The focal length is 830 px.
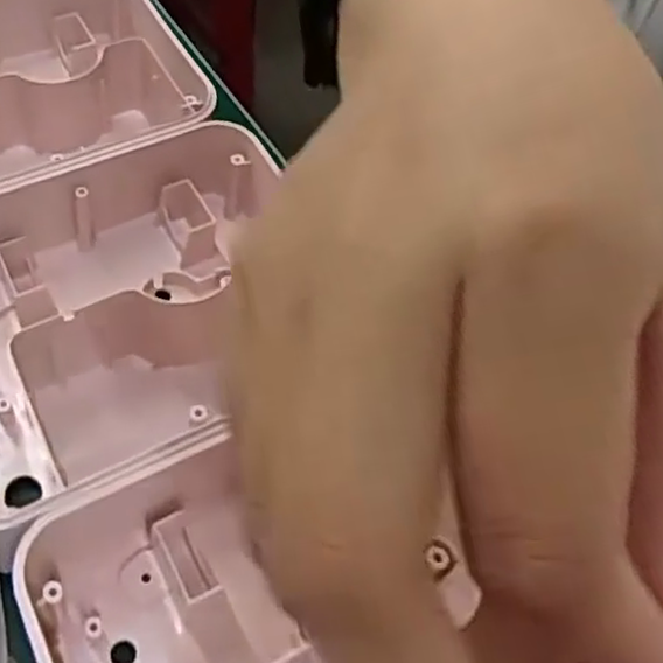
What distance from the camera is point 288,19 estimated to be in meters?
1.014

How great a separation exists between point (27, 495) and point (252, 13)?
34.64 inches

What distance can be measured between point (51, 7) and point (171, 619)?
224mm

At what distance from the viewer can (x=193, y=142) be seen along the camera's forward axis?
0.875ft

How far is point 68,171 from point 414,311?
0.567 feet

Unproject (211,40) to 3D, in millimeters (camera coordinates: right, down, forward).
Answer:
(-154, -375, 1008)

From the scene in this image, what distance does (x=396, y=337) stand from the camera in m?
0.107

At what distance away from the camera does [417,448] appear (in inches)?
4.10

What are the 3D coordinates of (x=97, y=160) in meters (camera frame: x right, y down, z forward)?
(-0.075, -0.054, 0.251)

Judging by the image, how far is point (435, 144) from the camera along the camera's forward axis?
0.397 ft

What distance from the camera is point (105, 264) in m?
0.273

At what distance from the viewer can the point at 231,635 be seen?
23.2 cm

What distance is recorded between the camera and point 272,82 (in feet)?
3.575

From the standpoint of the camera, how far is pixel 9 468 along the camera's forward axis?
23.5cm

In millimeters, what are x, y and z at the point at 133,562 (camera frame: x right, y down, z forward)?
(-55, 60, 230)
